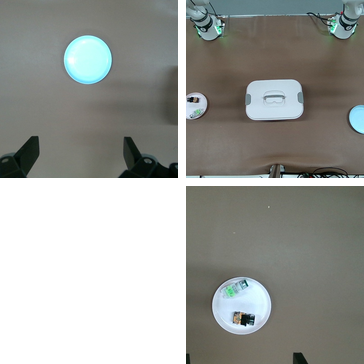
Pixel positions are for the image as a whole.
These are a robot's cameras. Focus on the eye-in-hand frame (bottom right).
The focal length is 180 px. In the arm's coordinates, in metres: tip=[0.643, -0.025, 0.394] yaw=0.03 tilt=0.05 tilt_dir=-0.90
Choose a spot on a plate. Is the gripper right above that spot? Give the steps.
Plate: pixel (256, 299)
Where the gripper would land: (244, 292)
Gap right in the image ~ 0.037 m
Gap up in the image ~ -0.021 m
Image right, in the arm's axes = (cos(yaw), sin(yaw)) = (cos(0.03), sin(0.03)) = (1.000, 0.030)
Image up, in the arm's axes = (-sin(yaw), cos(yaw)) = (-0.030, 1.000)
Move = gap right * image right + gap up * image up = 0.037 * (1.000, 0.030) + (-0.021) * (-0.030, 1.000) = (0.038, -0.020) m
Goal = tip + move = (0.643, -0.025) + (0.038, -0.020) = (0.681, -0.045) m
Length of the move = sqrt(0.038**2 + (-0.020)**2) = 0.043 m
Lined up (within 0.02 m)? 0.043 >= 0.02, so no
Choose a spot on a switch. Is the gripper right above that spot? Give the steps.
Switch: pixel (243, 318)
Where the gripper would land: (244, 292)
Gap right in the image ~ -0.005 m
Gap up in the image ~ -0.079 m
Image right, in the arm's axes = (cos(yaw), sin(yaw)) = (cos(0.03), sin(0.03)) = (1.000, 0.030)
Image up, in the arm's axes = (-sin(yaw), cos(yaw)) = (-0.030, 1.000)
Move = gap right * image right + gap up * image up = -0.005 * (1.000, 0.030) + (-0.079) * (-0.030, 1.000) = (-0.003, -0.079) m
Goal = tip + move = (0.643, -0.025) + (-0.003, -0.079) = (0.640, -0.104) m
Length of the move = sqrt((-0.003)**2 + (-0.079)**2) = 0.079 m
Lined up (within 0.02 m)? 0.079 >= 0.02, so no
